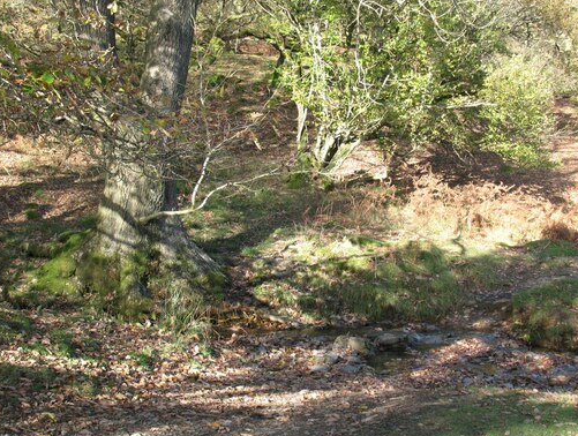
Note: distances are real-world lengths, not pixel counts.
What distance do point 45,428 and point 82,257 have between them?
4.87m

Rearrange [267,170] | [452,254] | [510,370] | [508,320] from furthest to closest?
1. [267,170]
2. [452,254]
3. [508,320]
4. [510,370]

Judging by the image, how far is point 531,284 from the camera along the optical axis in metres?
12.6

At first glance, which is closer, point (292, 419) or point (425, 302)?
point (292, 419)

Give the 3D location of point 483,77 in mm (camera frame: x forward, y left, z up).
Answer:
(17563, -5749, 4126)

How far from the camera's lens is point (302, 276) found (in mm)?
12463

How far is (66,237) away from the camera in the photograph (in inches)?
470

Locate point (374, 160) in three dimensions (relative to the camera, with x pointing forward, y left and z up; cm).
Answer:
(2000, -288, 192)

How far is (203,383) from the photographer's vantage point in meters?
8.34

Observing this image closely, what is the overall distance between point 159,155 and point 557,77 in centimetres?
2600

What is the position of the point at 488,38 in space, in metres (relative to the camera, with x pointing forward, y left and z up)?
(16.93, -5.66, 5.08)

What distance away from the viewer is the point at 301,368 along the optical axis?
935 cm

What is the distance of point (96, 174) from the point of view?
16605mm

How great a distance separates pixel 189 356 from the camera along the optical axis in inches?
359

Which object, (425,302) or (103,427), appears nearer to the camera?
(103,427)

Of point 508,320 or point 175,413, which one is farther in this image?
point 508,320

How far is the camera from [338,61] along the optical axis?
576 inches

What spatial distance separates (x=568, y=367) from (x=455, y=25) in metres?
9.99

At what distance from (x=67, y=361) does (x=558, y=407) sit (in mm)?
6174

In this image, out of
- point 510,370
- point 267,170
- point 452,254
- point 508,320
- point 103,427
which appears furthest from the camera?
point 267,170

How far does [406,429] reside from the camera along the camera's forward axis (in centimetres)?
604

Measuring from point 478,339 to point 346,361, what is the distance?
2.79 meters

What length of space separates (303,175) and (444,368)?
9.42 metres
